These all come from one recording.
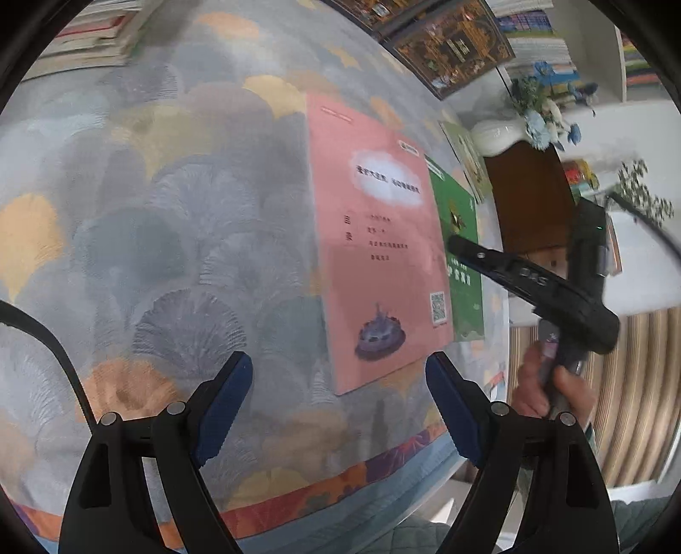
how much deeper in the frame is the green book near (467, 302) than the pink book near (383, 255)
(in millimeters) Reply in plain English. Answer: Depth difference is 112 millimetres.
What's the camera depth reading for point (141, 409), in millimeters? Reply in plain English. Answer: 80 millimetres or so.
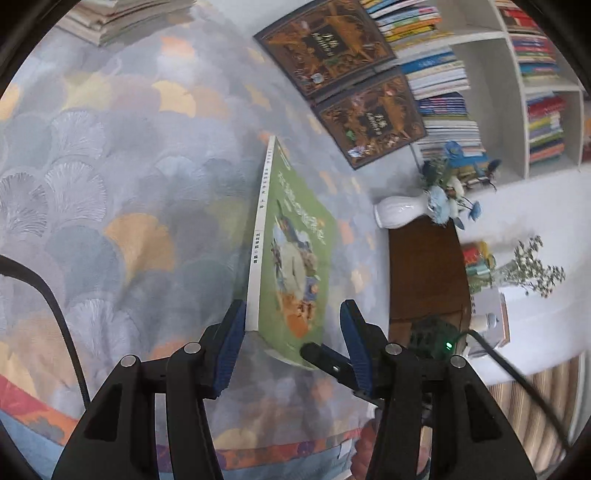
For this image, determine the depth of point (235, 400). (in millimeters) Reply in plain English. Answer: Looks like 155 millimetres.
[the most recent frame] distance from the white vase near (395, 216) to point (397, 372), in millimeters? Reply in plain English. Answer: Just about 591 millimetres.
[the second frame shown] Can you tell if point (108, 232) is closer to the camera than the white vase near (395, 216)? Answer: yes
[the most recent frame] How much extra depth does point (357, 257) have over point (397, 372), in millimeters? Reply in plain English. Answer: Just about 351 millimetres.
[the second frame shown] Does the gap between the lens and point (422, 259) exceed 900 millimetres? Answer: no
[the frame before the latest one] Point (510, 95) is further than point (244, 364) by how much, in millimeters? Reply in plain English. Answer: Just about 307 millimetres.
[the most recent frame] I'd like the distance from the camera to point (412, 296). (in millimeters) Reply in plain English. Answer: 560 millimetres or so.
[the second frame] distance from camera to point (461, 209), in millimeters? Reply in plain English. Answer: Looks like 523 millimetres.
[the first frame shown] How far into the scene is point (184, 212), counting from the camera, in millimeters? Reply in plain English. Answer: Close to 104 millimetres.
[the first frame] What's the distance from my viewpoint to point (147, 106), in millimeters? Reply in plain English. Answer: The depth is 87 millimetres.
